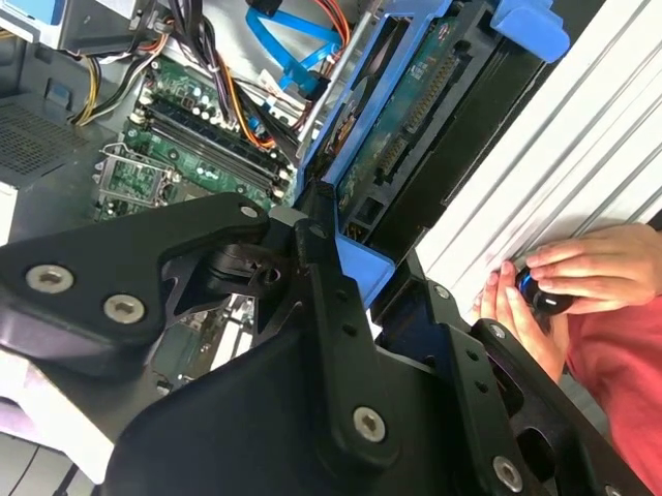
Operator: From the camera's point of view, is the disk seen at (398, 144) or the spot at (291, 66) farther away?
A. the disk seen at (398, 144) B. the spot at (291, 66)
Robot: B
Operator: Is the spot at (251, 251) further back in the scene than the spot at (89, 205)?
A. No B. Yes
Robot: A
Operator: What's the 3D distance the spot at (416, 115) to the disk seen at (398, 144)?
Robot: 0.9 cm.
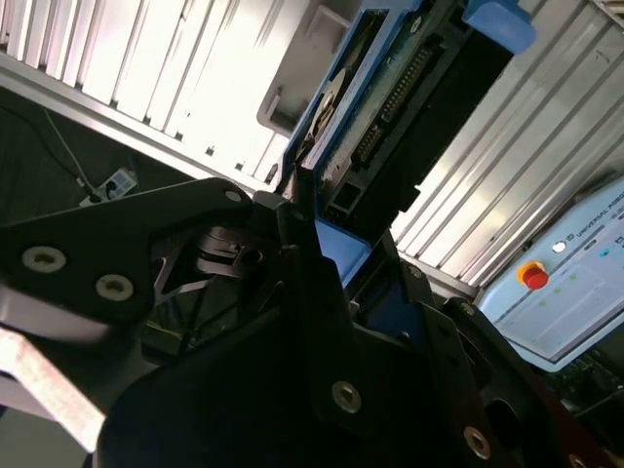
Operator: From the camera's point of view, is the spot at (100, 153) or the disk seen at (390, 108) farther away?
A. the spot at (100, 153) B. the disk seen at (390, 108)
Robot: A
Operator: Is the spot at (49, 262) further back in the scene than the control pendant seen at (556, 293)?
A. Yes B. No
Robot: B
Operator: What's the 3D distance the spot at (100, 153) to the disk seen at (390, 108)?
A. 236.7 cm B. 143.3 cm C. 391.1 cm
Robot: B
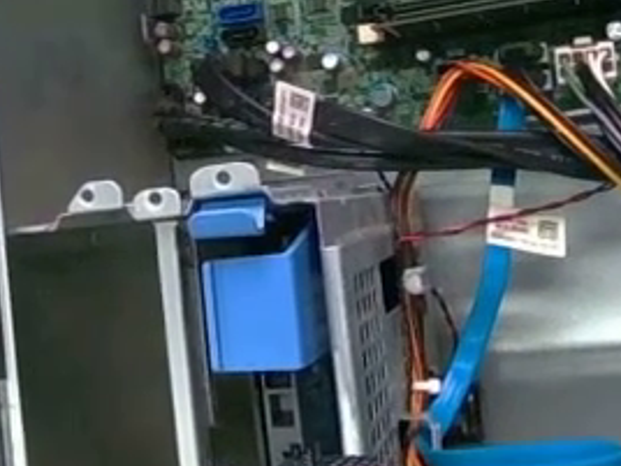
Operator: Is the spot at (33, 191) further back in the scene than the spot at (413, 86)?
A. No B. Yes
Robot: A
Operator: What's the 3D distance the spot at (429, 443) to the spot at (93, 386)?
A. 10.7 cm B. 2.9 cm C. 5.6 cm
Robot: A
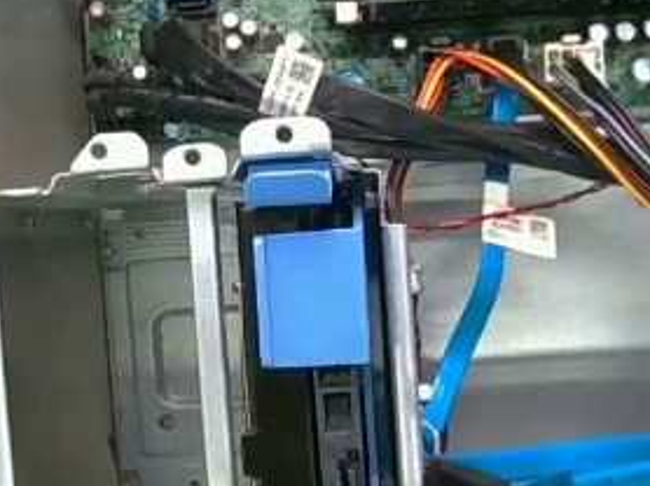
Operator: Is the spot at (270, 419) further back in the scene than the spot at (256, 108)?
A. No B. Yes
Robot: A
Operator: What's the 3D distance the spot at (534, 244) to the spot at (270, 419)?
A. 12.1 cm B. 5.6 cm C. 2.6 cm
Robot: A
